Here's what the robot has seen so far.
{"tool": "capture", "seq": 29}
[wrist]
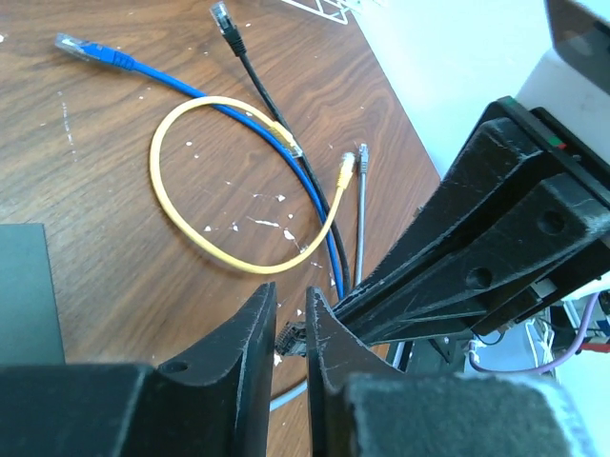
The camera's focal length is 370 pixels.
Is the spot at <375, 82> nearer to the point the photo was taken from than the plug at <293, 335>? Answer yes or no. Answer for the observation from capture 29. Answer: No
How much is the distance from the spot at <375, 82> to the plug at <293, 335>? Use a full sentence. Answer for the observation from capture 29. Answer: Measured point to point, the spot at <375, 82> and the plug at <293, 335> are 0.532 m apart.
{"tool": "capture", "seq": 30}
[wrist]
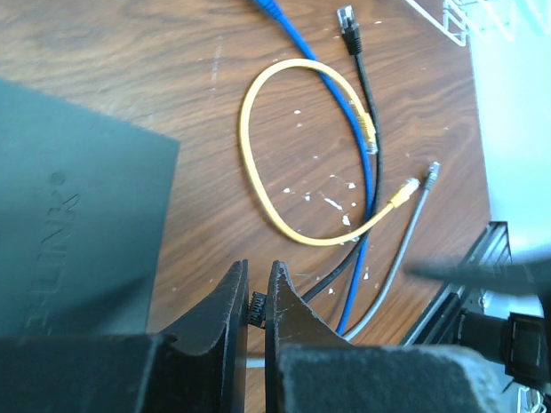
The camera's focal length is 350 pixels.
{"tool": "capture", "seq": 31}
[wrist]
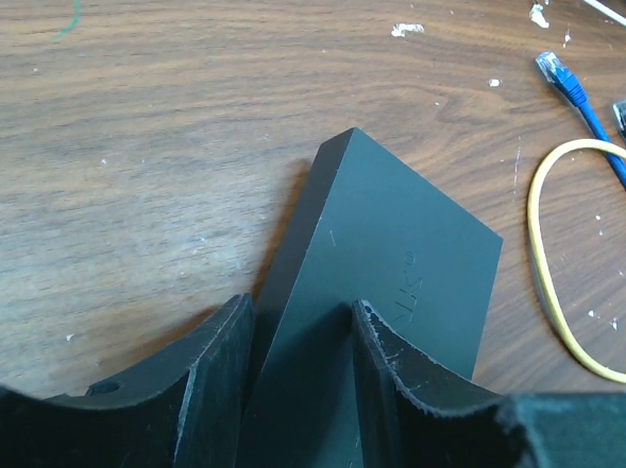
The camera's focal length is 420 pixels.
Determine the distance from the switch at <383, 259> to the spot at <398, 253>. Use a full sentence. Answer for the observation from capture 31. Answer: The segment joining the switch at <383, 259> and the spot at <398, 253> has a length of 0.008 m.
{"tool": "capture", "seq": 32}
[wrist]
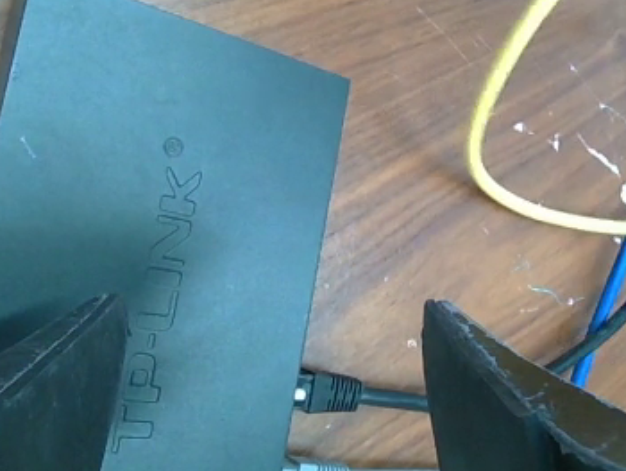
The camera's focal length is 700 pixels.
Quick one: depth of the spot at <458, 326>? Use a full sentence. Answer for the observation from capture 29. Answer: The camera sees the spot at <458, 326> at a depth of 0.189 m.
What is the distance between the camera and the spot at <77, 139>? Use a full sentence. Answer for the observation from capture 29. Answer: Seen from the camera, the spot at <77, 139> lies at a depth of 0.221 m.
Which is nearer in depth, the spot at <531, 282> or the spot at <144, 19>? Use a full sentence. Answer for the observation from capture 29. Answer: The spot at <531, 282> and the spot at <144, 19> differ in depth, and the closer of them is the spot at <531, 282>.
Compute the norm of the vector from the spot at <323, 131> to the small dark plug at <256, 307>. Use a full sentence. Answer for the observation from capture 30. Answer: The distance from the spot at <323, 131> to the small dark plug at <256, 307> is 0.207 m.
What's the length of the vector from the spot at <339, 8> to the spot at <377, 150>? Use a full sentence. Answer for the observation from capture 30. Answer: The straight-line distance between the spot at <339, 8> and the spot at <377, 150> is 0.145 m.
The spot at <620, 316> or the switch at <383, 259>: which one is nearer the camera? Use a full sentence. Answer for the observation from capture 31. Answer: Between the spot at <620, 316> and the switch at <383, 259>, the one closer to the camera is the switch at <383, 259>.
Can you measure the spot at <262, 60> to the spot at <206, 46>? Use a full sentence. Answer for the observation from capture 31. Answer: The spot at <206, 46> lies at a distance from the spot at <262, 60> of about 0.025 m.
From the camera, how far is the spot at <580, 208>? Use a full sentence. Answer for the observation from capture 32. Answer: The spot at <580, 208> has a depth from the camera of 0.327 m.
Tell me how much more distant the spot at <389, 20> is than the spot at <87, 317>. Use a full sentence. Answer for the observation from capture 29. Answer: Behind the spot at <87, 317>, at a greater camera distance, sits the spot at <389, 20>, by 0.427 m.
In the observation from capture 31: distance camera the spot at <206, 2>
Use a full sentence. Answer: The distance from the camera to the spot at <206, 2> is 0.182 m.
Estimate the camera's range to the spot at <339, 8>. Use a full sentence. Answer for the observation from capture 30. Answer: The camera is separated from the spot at <339, 8> by 0.332 m.
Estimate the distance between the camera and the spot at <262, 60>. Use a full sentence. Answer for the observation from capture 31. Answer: The depth of the spot at <262, 60> is 0.189 m.
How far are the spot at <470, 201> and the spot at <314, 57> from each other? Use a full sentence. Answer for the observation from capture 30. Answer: The direct distance between the spot at <470, 201> and the spot at <314, 57> works out to 0.416 m.
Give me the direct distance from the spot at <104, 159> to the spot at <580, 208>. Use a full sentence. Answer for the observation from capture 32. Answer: The distance separating the spot at <104, 159> and the spot at <580, 208> is roughly 0.232 m.
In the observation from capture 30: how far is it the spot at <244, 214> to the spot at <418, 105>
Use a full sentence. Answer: The real-world distance between the spot at <244, 214> and the spot at <418, 105> is approximately 0.310 m.
